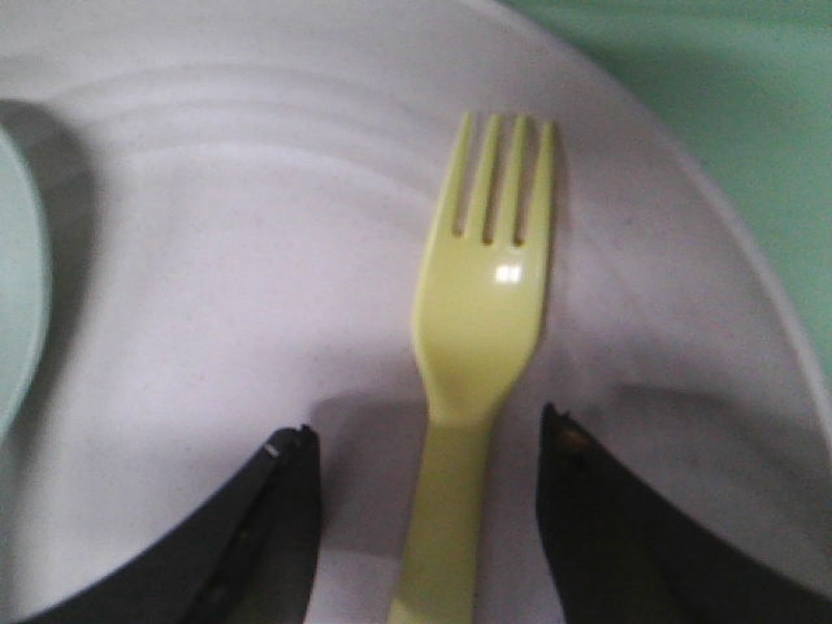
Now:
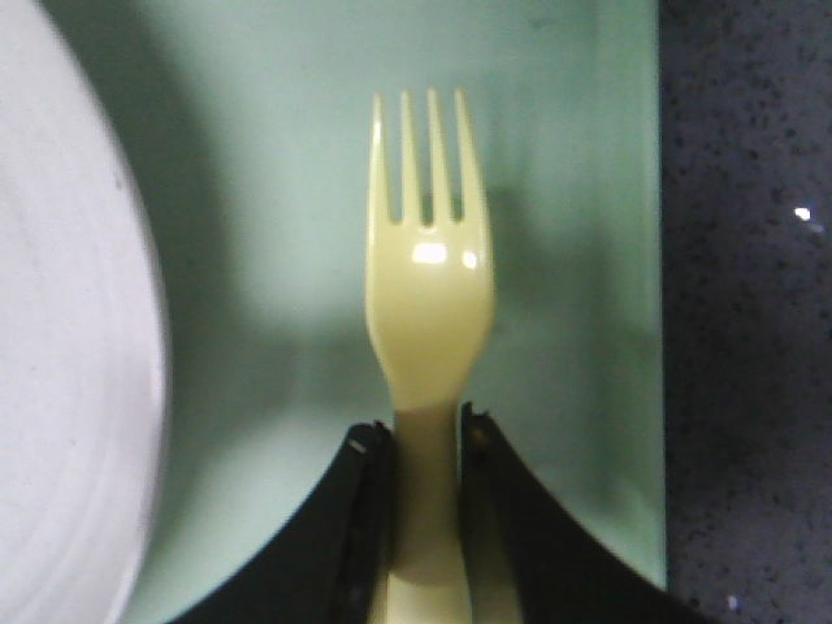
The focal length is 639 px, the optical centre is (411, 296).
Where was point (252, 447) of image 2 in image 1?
out of view
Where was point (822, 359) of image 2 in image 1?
out of view
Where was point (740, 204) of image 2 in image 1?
out of view
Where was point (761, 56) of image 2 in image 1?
out of view
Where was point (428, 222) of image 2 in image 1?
moved
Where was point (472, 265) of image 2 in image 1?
moved
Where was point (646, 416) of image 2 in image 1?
out of view
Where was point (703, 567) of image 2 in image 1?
out of view
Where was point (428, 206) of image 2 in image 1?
moved
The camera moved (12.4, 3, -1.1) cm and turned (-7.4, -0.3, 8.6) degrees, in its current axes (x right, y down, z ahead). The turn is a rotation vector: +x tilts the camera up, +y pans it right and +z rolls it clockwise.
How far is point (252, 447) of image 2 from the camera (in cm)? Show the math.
In image 1: out of view, so can't triangulate
Depth by eye: about 15.1 cm
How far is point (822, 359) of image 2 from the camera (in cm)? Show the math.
In image 1: out of view, so can't triangulate
Depth by eye: about 14.4 cm
